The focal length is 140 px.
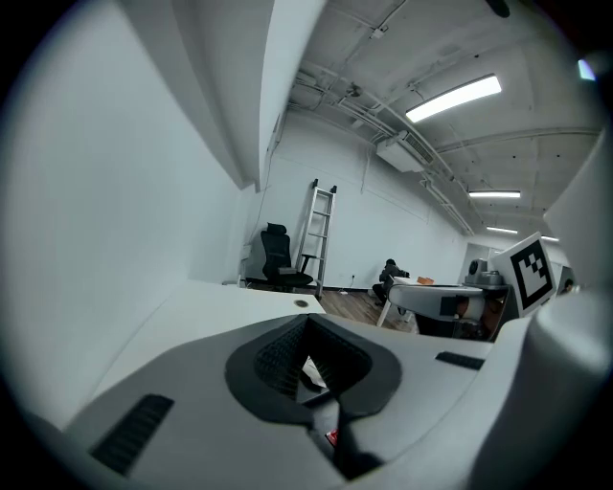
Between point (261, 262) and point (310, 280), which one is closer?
point (310, 280)

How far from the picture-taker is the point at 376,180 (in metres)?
2.79

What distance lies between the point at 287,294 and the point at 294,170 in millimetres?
2159

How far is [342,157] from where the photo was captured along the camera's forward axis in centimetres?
247.5

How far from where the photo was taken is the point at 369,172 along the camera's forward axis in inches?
106.23

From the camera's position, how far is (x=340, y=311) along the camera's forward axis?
212.2 centimetres

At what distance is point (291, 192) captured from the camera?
7.556 feet

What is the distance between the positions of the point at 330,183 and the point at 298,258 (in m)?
1.47

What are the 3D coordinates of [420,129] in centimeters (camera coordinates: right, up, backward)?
(216.5, 216.6, -188.2)

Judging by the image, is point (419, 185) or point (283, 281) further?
point (419, 185)

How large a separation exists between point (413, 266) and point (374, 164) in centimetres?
297.9

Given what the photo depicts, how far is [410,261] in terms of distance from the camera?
3472mm

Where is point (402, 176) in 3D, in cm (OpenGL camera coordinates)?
(236.1, 165.0, -300.1)

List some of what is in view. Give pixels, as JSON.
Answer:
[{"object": "red packet", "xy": [331, 437]}]

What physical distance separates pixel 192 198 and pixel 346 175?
266.2cm

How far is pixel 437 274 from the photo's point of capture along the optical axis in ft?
13.68

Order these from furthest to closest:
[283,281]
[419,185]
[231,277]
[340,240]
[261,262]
[419,185]
[340,240]
[261,262]
[283,281]
[231,277]

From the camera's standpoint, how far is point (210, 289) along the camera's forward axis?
0.52m
